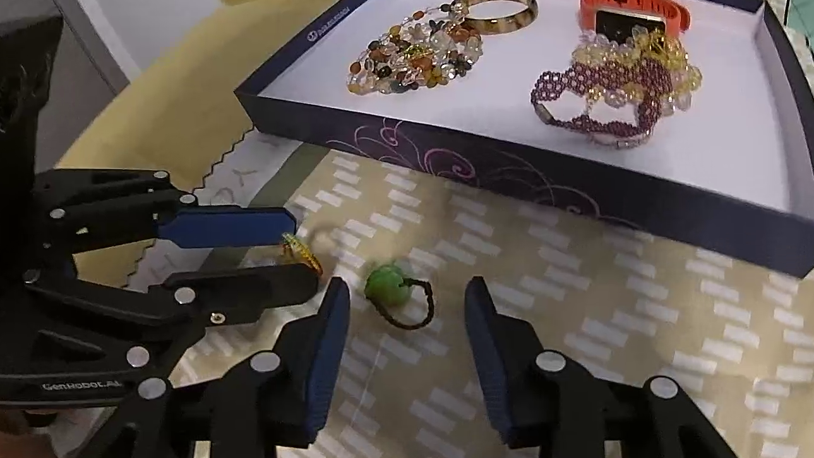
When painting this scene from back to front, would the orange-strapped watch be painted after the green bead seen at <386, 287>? no
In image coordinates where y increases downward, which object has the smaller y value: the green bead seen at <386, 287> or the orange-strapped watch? the orange-strapped watch
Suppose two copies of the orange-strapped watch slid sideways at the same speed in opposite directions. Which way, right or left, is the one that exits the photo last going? left
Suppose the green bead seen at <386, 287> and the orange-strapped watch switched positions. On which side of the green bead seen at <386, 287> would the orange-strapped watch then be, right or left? left
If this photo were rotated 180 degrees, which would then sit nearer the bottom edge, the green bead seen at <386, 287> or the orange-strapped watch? the orange-strapped watch
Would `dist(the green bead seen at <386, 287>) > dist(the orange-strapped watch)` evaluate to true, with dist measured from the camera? no
